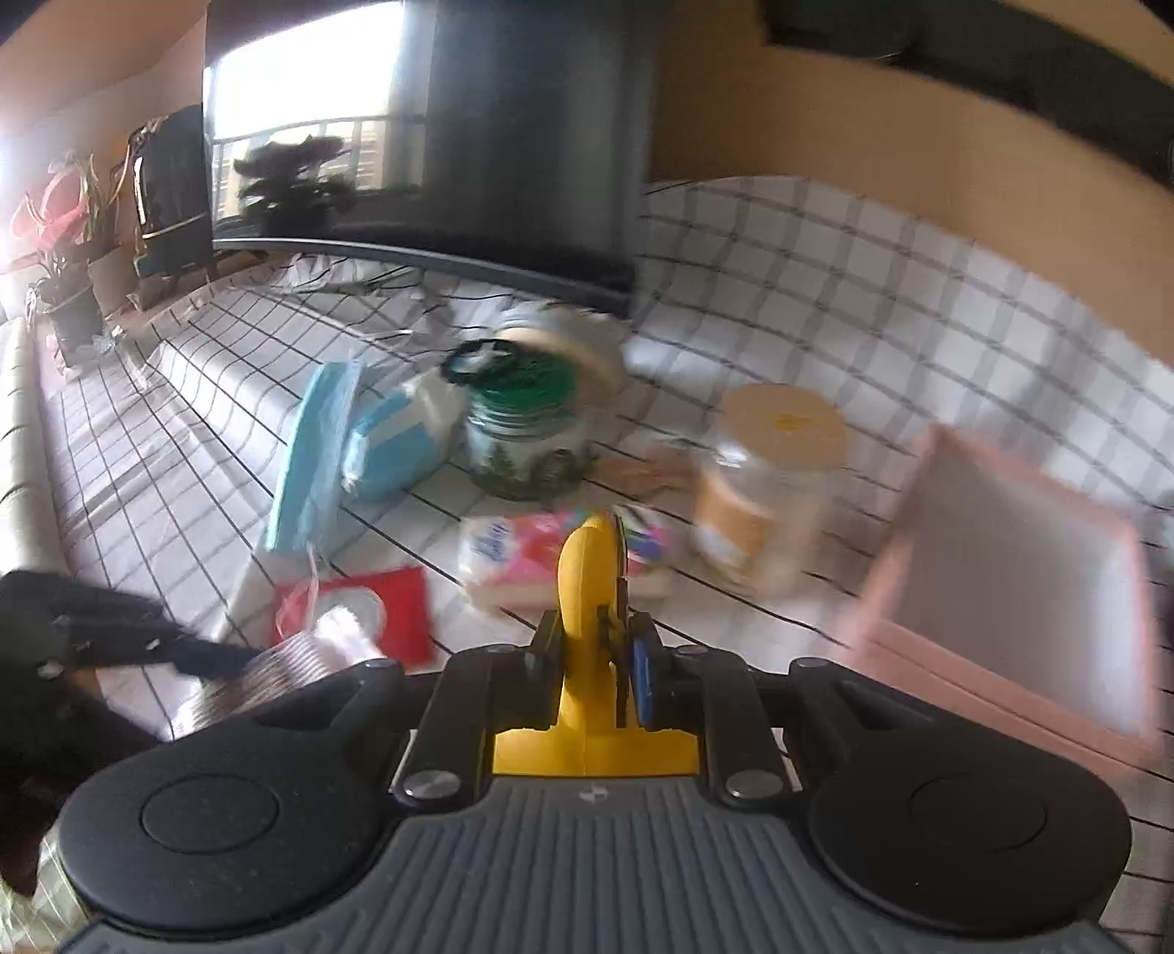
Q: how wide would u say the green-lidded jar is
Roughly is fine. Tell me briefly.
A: Roughly 72 mm.
